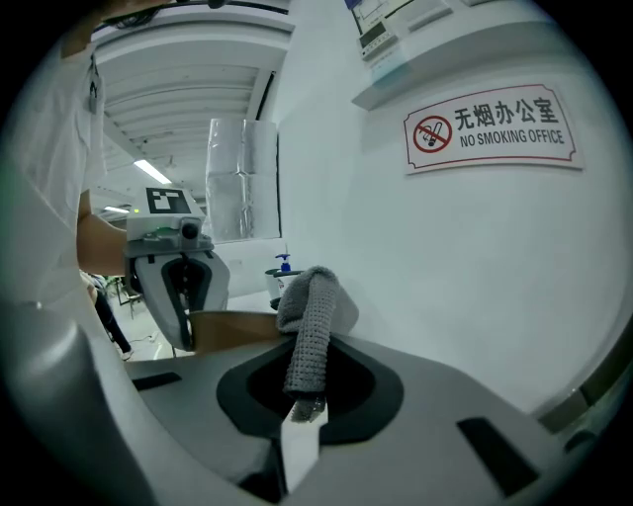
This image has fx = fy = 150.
**camera to pixel (450, 269) distance pls
I need it in centimetres.**
17.5 centimeters

**How far away from the viewer does pixel (199, 240) sit, in centimetres?**
14.8 centimeters

**What's farther from the viewpoint: pixel (298, 260) or pixel (448, 192)?**
pixel (298, 260)

**What's the z-distance of pixel (249, 161) from the camera, in centimetres?**
65.2 centimeters

**Please compare pixel (404, 179) and pixel (213, 327) and say which is nearer to the camera.**
pixel (213, 327)

**Between pixel (448, 192) and pixel (298, 260), how far is it, in centimetres?**
56.2 centimeters

